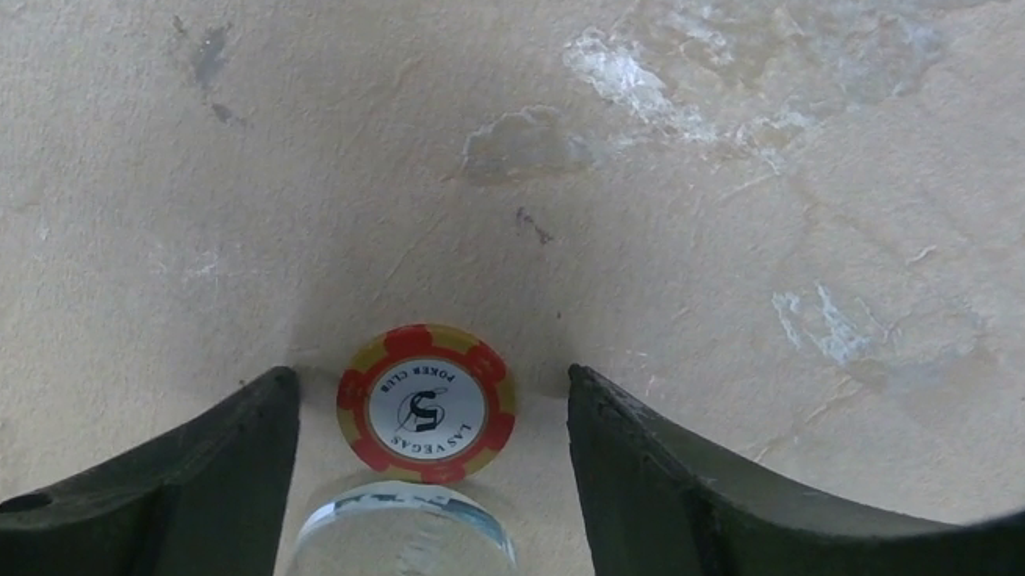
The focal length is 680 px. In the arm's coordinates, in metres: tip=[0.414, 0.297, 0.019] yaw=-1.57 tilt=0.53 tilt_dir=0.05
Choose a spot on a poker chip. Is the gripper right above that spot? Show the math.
Poker chip: at (424, 399)
Spot straight below the gripper: (431, 383)
Offset right in the picture ≈ -0.002 m
Offset up in the picture ≈ -0.004 m
Picture right, in the arm's axes = (cos(yaw), sin(yaw)) = (cos(-1.57), sin(-1.57)) = (0.001, -1.000)
Picture up, in the arm's axes = (-sin(yaw), cos(yaw)) = (1.000, 0.001)
Move = offset right × picture right + offset up × picture up = -0.002 × (0.001, -1.000) + (-0.004) × (1.000, 0.001) = (-0.004, 0.002) m
Target = tip + move = (0.414, 0.297) + (-0.004, 0.002) = (0.410, 0.299) m
Length of the move = √((-0.004)² + 0.002²) = 0.004 m
Lined up (within 0.02 m)? 0.004 < 0.02, so yes
